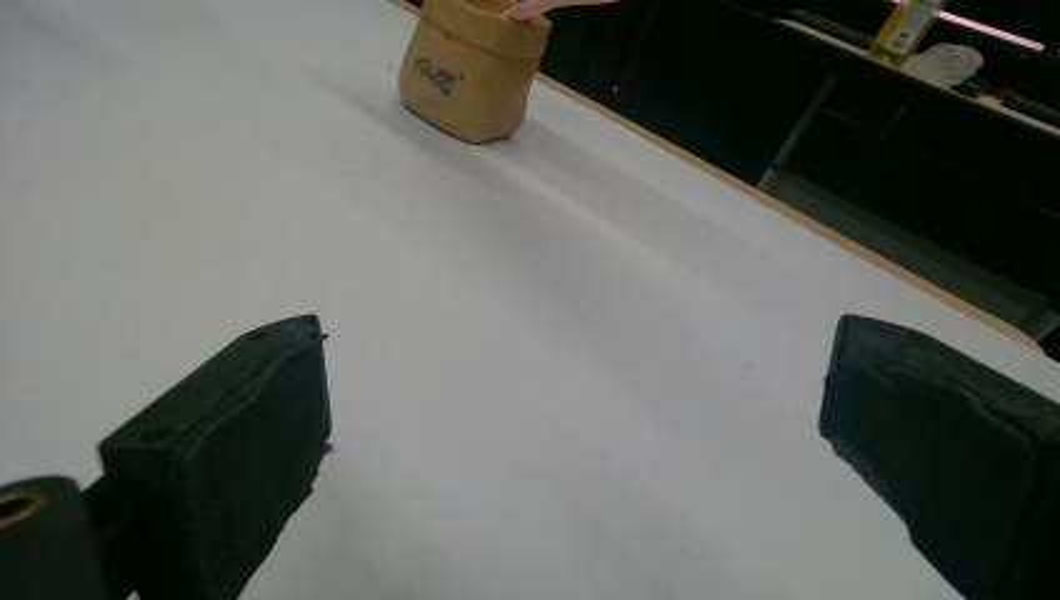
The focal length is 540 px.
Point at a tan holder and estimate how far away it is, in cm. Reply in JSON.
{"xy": [476, 51], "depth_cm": 31.2}
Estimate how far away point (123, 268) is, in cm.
18.2
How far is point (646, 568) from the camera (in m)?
0.153
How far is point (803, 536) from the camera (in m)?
0.178
